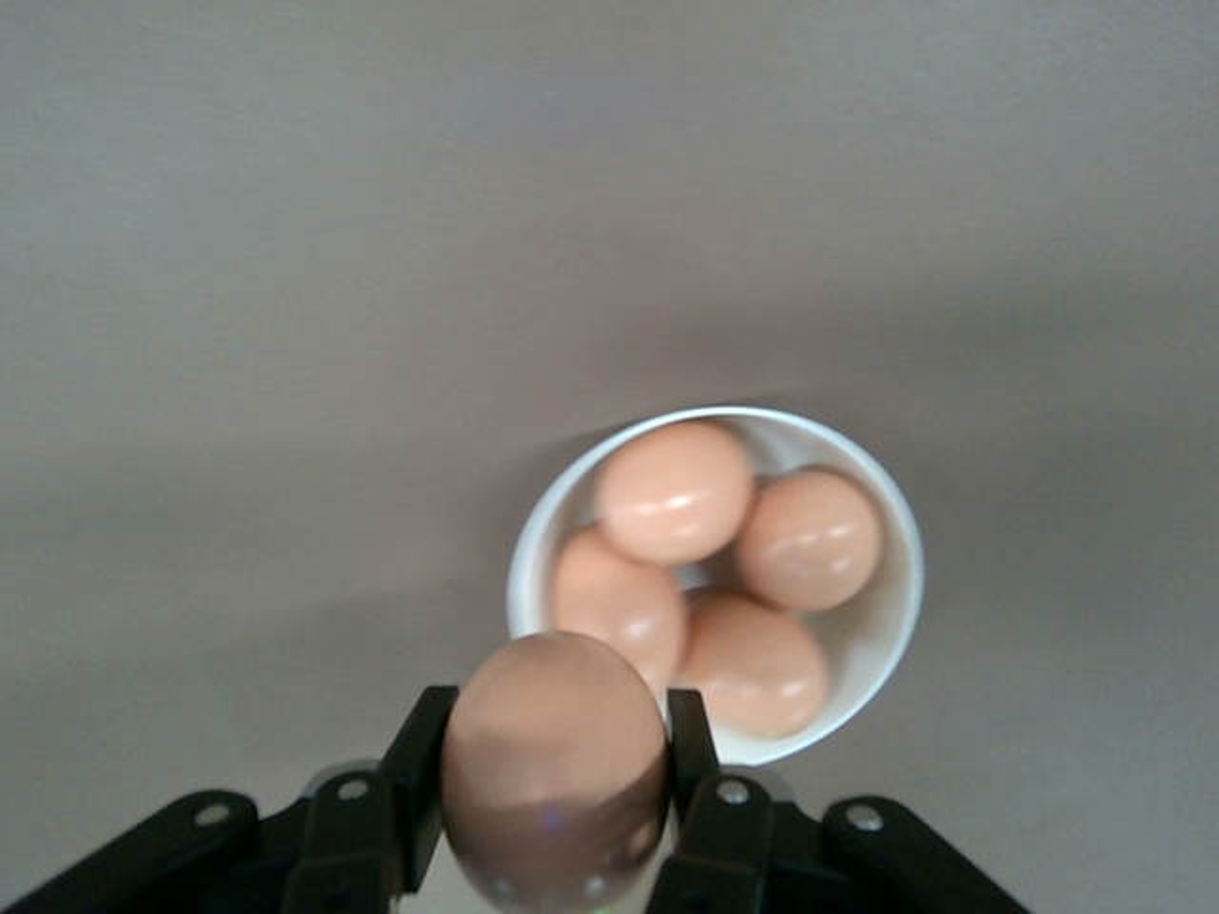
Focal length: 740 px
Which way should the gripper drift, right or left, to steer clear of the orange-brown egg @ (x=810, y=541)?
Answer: left
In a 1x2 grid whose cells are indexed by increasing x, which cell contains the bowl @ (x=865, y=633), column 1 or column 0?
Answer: column 1
